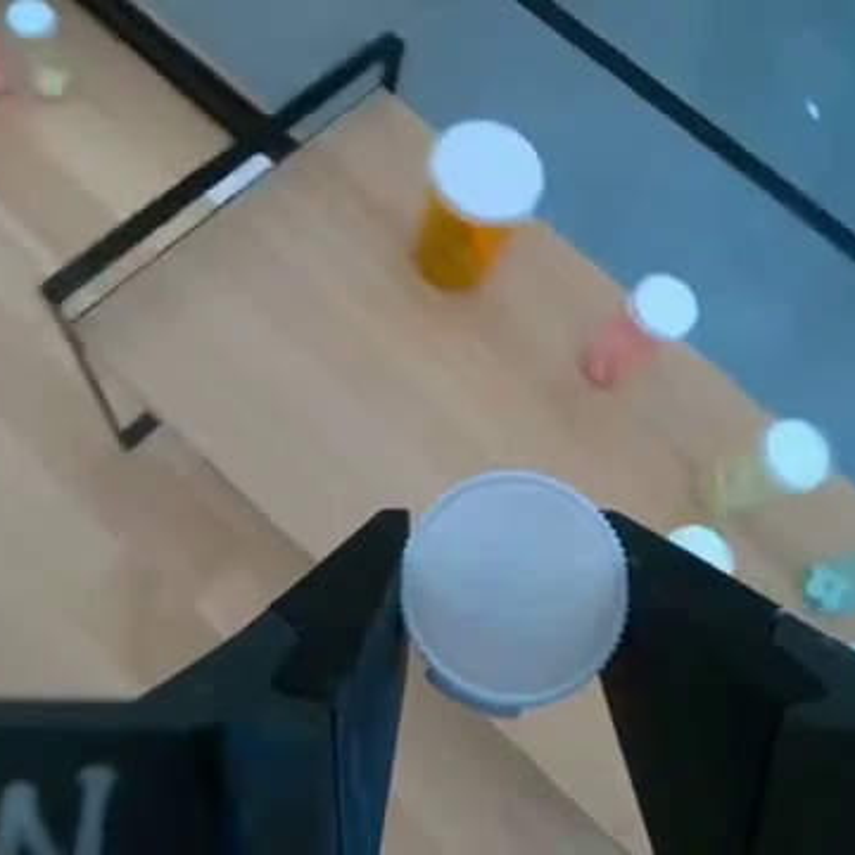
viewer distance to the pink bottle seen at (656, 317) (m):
0.302
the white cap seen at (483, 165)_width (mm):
45
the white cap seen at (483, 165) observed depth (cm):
30.8
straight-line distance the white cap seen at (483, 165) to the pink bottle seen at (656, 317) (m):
0.092
